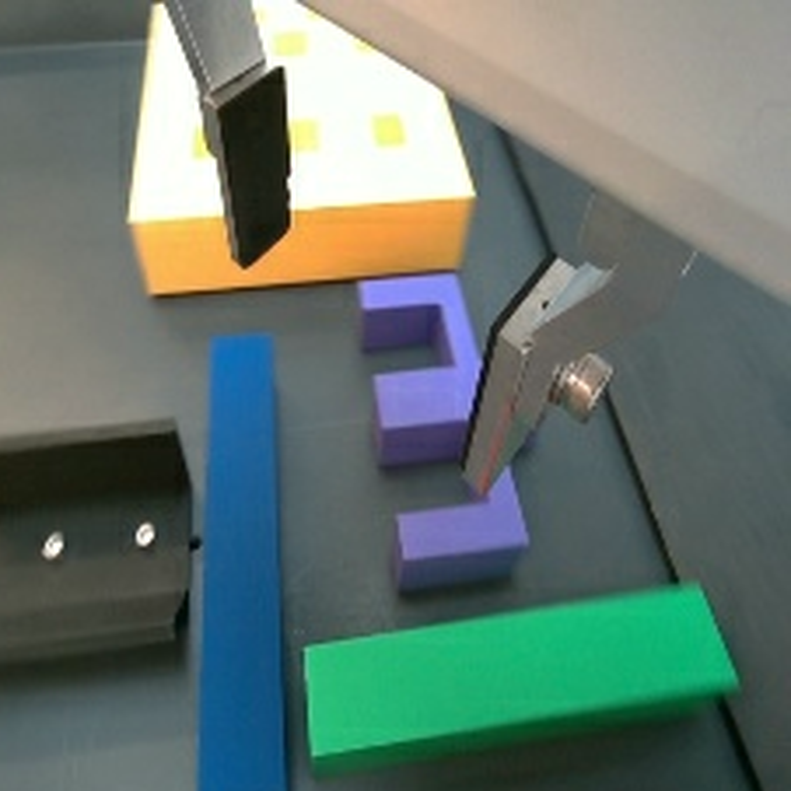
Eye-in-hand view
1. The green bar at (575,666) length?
Roughly 197 millimeters
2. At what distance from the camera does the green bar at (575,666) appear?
Roughly 252 millimeters
